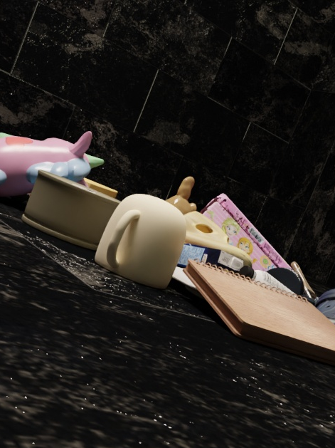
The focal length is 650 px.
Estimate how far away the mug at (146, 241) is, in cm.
79.0
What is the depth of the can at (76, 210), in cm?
91.8
